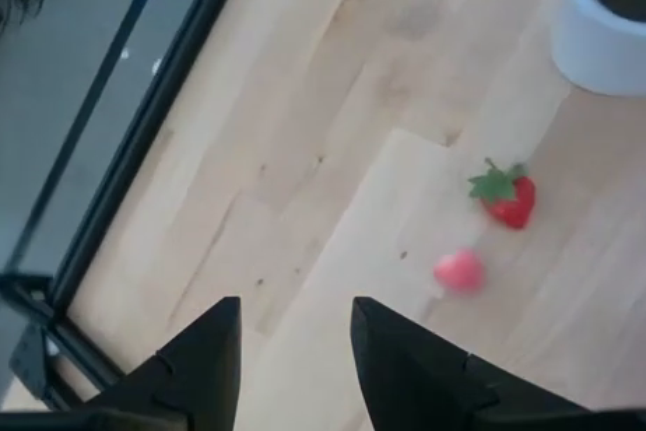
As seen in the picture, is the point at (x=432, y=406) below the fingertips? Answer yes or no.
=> yes
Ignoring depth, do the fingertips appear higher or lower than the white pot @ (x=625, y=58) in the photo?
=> lower
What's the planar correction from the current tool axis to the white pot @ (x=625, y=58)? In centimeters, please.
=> 19.3 cm right / 6.7 cm up
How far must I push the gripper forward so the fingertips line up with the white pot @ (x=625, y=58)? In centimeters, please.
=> 17.2 cm
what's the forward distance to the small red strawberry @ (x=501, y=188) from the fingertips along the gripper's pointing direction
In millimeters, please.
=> 185 mm
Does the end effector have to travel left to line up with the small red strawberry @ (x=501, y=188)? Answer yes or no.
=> no
